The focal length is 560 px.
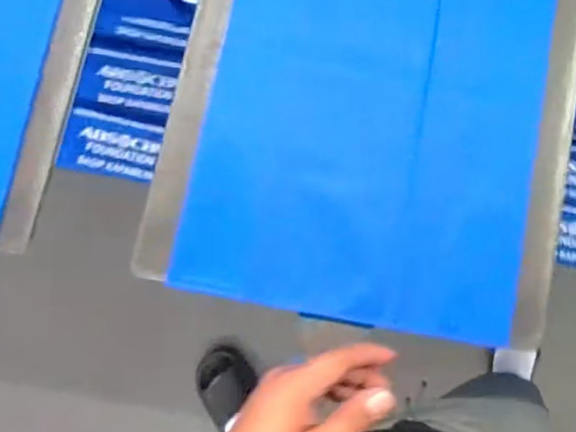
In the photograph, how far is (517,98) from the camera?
526 millimetres

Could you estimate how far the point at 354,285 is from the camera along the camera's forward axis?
0.543m

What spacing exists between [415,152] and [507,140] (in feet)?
0.308

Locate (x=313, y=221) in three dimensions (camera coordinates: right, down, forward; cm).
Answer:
(2.8, 0.4, 55.4)

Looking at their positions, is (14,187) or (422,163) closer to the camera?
(422,163)

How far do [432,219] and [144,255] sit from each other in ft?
0.925

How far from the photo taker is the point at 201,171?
0.566 m

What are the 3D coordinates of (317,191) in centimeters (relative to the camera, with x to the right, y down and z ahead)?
(3.2, -2.5, 55.4)

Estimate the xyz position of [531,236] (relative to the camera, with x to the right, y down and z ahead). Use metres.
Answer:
(0.246, 0.021, 0.534)

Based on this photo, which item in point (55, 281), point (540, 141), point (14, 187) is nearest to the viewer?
point (540, 141)

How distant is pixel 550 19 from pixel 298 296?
0.382m

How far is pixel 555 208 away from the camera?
529mm

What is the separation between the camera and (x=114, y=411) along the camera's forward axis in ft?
5.136

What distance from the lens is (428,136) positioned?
54.0 cm

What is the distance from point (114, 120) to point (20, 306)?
50.2cm

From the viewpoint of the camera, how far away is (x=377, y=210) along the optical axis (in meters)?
0.544

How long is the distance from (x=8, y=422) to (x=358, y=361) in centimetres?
134.3

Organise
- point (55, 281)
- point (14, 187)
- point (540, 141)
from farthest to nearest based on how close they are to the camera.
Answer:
1. point (55, 281)
2. point (14, 187)
3. point (540, 141)

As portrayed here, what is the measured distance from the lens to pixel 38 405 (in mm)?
1524

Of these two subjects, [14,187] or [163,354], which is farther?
[163,354]

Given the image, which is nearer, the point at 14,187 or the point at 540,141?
the point at 540,141

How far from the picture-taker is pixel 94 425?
1.547 metres

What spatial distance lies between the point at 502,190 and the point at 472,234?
53mm
